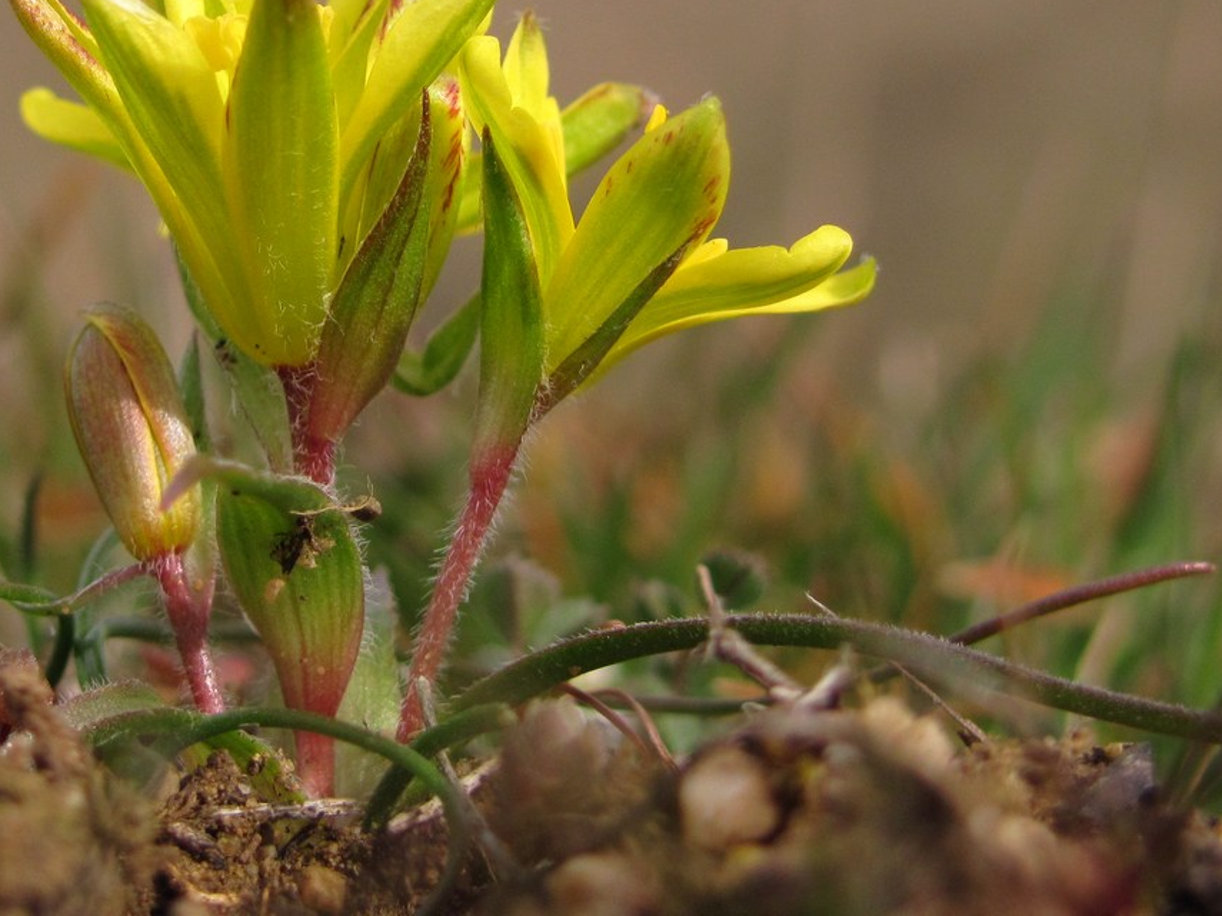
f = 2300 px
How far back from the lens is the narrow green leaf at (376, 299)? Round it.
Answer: around 8 cm
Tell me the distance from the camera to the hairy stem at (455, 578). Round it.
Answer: around 8 cm
